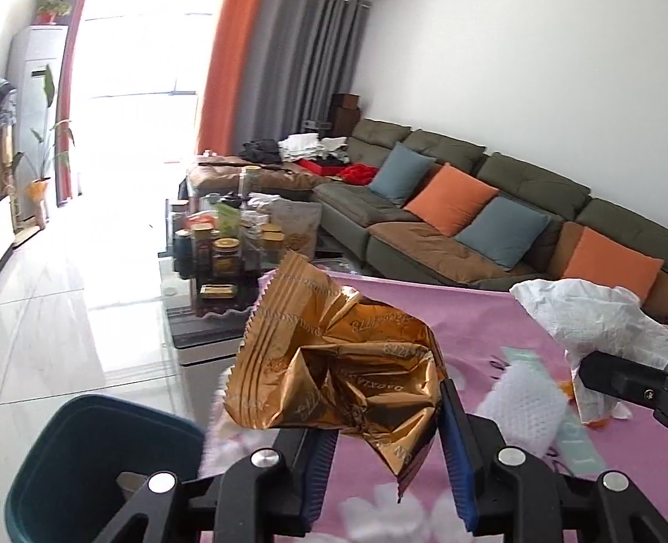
Measure the point at 494,165 to the crumpled gold wrapper at 337,385, straight line. [inches]

approx. 86.6 inches

